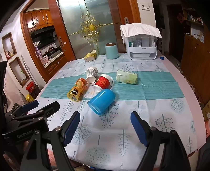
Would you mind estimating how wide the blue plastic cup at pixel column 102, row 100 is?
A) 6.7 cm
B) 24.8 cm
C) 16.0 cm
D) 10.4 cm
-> A
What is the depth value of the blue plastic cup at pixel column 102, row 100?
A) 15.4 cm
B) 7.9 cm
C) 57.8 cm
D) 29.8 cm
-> D
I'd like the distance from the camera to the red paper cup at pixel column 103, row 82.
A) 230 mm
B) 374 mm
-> B
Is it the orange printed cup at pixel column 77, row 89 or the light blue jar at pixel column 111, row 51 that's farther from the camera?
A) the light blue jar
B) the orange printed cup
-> A
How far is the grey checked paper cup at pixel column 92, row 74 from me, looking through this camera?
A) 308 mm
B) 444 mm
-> B
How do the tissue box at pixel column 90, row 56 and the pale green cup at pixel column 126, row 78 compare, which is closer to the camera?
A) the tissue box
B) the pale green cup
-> B
